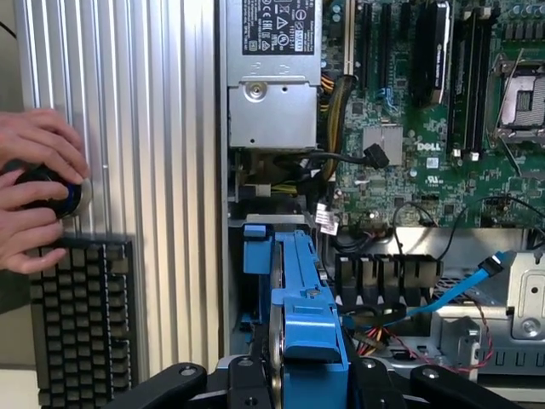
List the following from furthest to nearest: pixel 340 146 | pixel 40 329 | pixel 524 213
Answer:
pixel 40 329 → pixel 524 213 → pixel 340 146

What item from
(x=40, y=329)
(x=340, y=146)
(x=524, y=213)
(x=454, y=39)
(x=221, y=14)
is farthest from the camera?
(x=40, y=329)

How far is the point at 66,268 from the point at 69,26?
0.295 metres

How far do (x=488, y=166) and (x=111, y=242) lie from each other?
1.504 ft

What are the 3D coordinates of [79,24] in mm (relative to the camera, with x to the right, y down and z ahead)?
(-234, -224, 403)

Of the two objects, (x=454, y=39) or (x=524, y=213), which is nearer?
(x=454, y=39)

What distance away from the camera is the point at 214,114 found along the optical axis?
0.411 meters

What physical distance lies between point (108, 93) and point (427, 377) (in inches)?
17.54

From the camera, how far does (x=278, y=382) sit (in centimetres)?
10.2

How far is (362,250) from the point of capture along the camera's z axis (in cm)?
40.8

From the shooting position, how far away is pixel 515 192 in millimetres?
385

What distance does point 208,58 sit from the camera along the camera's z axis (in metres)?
0.402

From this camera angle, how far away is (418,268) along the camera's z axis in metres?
0.324

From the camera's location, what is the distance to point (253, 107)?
0.790 ft

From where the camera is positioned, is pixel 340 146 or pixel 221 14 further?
pixel 340 146

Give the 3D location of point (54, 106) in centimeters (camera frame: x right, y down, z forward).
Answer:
(-27.2, -12.8, 41.6)

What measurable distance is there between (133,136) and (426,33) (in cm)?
34.6

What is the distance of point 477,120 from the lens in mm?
370

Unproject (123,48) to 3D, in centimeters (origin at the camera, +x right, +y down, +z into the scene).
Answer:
(-18.0, -19.5, 40.5)

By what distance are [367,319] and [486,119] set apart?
0.282 metres

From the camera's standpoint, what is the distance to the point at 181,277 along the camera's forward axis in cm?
43.7

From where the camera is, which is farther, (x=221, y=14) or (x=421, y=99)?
(x=421, y=99)

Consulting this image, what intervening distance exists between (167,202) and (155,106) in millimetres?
119
